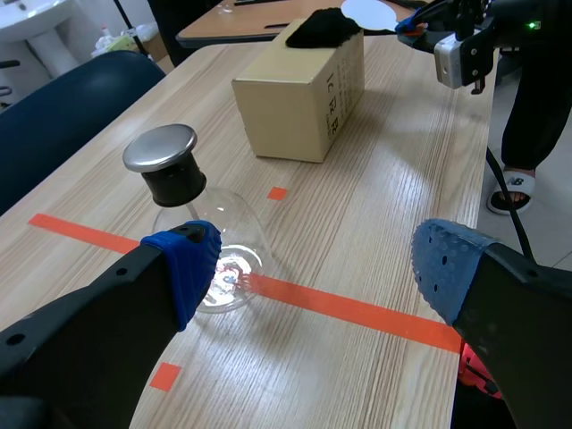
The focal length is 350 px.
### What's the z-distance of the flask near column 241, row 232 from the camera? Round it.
Its depth is about 28 centimetres.

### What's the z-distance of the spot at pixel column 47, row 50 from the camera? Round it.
Its depth is about 195 centimetres.

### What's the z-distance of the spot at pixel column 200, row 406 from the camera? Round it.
Its depth is about 26 centimetres.

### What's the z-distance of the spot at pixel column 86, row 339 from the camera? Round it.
Its depth is about 7 centimetres.

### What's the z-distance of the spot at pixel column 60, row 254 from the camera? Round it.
Its depth is about 41 centimetres.

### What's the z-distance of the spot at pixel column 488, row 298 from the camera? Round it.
Its depth is about 9 centimetres.

